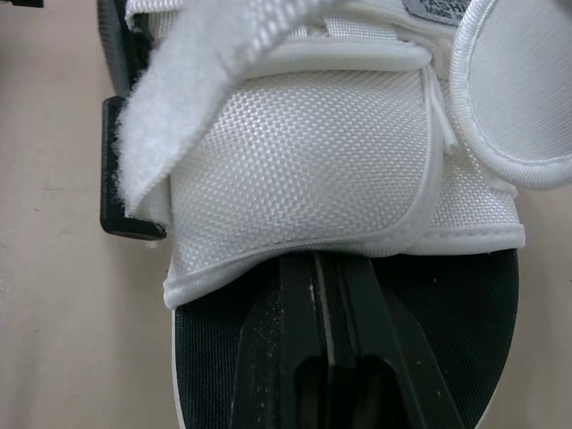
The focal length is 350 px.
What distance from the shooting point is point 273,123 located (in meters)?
0.077

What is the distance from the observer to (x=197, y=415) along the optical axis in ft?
0.259

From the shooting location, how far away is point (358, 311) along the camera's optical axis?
0.198 ft

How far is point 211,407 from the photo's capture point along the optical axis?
79mm

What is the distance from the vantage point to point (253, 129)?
77 millimetres

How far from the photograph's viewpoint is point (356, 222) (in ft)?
0.242

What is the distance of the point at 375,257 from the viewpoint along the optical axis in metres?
0.082

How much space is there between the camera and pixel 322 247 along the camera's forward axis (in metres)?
0.072

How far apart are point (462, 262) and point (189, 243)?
7.1cm

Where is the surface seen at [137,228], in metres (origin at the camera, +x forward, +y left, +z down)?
(0.084, 0.036, 0.003)

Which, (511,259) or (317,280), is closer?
(317,280)

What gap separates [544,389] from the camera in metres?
0.112

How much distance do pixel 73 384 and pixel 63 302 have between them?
0.077ft

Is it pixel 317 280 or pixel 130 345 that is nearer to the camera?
pixel 317 280

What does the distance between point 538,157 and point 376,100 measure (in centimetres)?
4.2

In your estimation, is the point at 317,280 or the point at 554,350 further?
the point at 554,350

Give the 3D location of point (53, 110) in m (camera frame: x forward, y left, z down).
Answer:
(0.142, 0.095, -0.043)

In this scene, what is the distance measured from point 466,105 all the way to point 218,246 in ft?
0.234

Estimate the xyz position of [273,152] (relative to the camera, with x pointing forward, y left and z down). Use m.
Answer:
(0.075, 0.003, -0.014)
